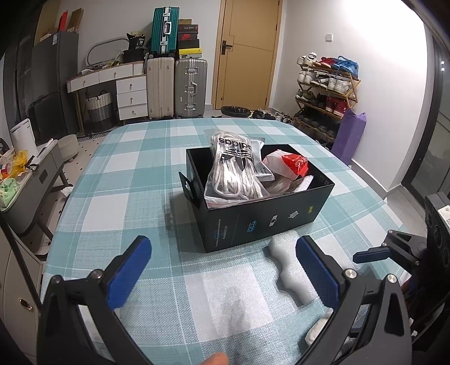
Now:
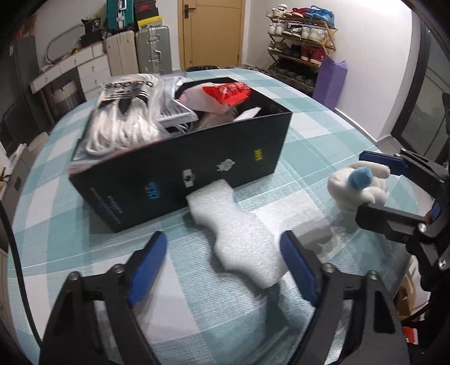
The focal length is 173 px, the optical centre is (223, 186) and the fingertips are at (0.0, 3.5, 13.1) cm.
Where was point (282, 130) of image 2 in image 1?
[326, 196]
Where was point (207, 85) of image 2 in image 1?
[283, 155]
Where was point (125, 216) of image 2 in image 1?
[223, 241]
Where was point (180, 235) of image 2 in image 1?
[259, 261]
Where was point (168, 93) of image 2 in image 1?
[256, 156]
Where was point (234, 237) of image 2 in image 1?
[294, 268]
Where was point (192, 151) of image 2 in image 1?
[282, 205]
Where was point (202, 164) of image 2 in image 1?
[283, 213]
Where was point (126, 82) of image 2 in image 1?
[233, 140]
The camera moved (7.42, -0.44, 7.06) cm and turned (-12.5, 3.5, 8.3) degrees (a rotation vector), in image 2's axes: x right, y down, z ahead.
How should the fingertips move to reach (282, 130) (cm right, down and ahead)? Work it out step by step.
Same point in image 1: (326, 196)
Lens distortion: too large to triangulate
Depth ≈ 14.2 cm
Right of the camera ≈ 5.2 cm
Down from the camera ≈ -5.0 cm
Offset = (right, down, depth) − fingertips = (5.2, -5.0, 14.2) − (0.0, 3.5, 13.1) = (5.2, -8.5, 1.1) cm
If I closed now, would that point be between the fingertips? no
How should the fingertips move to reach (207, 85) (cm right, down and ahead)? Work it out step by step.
Same point in image 1: (283, 155)
Lens distortion: too large to triangulate
Depth ≈ 13.9 cm
Right of the camera ≈ -1.5 cm
Down from the camera ≈ -9.3 cm
Offset = (right, down, depth) − fingertips = (-1.5, -9.3, 13.9) − (0.0, 3.5, 13.1) = (-1.5, -12.8, 0.8) cm
If I closed now, would that point be between the fingertips? no
